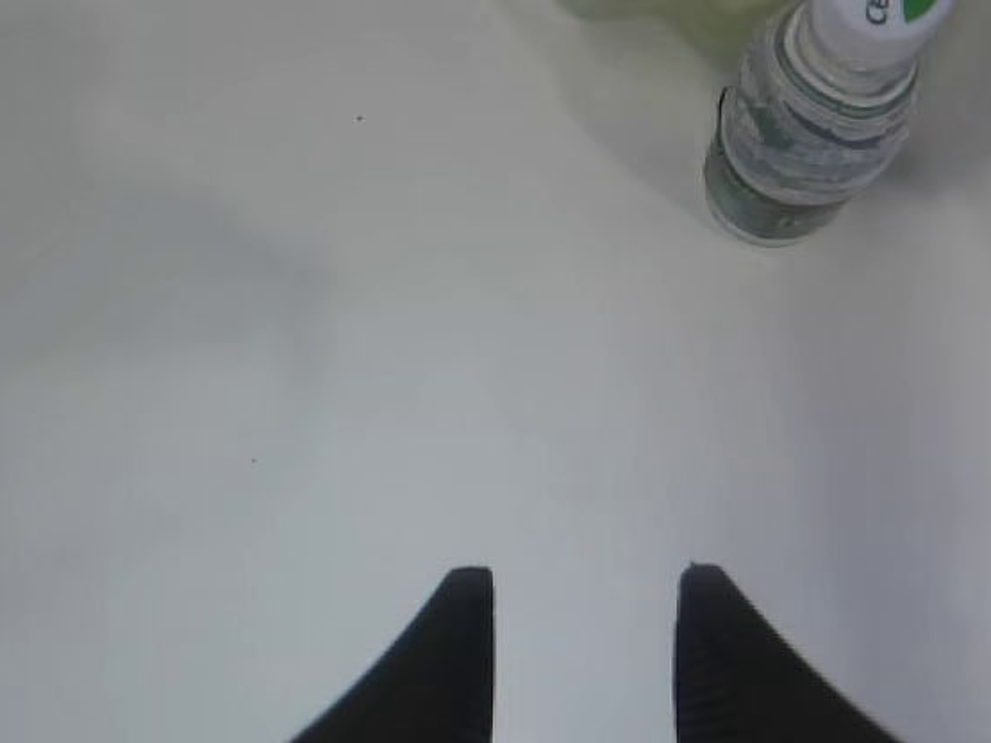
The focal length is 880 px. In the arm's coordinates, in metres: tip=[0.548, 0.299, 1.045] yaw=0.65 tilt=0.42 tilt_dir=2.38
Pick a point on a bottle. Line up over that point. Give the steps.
Bottle: pixel (813, 115)
Where the gripper would land: (617, 508)
Error right in the picture ≈ 0.057 m
Error up in the picture ≈ 0.125 m
Picture right, in the arm's axes = (cos(yaw), sin(yaw)) = (cos(0.65), sin(0.65)) = (0.796, 0.605)
Picture up, in the arm's axes = (-sin(yaw), cos(yaw)) = (-0.605, 0.796)
Move = error right × picture right + error up × picture up = 0.057 × (0.796, 0.605) + 0.125 × (-0.605, 0.796) = (-0.030, 0.134) m
New position = tip + move = (0.548, 0.299) + (-0.030, 0.134) = (0.518, 0.433) m
Length of the move = √((-0.030)² + 0.134²) = 0.137 m
Lined up to begin with (within 0.02 m)? 0.137 ≥ 0.02, so no
